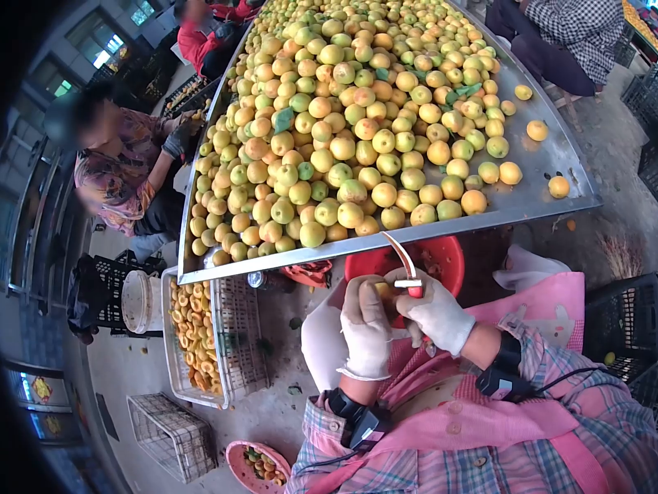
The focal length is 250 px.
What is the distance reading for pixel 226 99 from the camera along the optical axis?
2.680ft

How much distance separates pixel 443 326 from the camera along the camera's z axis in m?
0.258

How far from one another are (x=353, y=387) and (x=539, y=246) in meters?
0.833

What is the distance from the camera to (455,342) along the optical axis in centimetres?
25.6

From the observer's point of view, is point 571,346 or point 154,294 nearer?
point 571,346

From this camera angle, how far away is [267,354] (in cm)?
93.6

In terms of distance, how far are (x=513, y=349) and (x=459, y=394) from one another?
0.107 m

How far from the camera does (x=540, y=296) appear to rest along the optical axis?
1.095 ft

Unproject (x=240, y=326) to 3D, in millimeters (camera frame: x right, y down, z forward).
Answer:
(-334, 290, 867)

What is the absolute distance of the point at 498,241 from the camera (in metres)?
0.747

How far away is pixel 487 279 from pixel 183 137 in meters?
1.167

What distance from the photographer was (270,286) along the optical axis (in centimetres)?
82.0

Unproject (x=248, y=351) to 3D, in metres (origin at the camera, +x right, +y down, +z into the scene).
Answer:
(-0.313, 0.385, 0.861)

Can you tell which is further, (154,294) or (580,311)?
(154,294)

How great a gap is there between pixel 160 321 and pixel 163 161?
2.188 feet

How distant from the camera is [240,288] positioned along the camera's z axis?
937mm

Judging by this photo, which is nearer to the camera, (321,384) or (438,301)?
(438,301)

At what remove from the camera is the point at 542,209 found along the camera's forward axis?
1.104 feet

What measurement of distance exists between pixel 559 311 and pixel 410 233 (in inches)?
12.31

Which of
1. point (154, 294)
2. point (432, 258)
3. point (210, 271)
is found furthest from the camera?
point (154, 294)

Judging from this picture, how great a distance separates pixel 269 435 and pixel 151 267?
1167 millimetres

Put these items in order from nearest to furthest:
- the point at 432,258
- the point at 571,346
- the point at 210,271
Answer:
the point at 571,346
the point at 210,271
the point at 432,258

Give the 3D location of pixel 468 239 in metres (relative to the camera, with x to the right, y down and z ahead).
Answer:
(0.480, -0.028, 0.781)
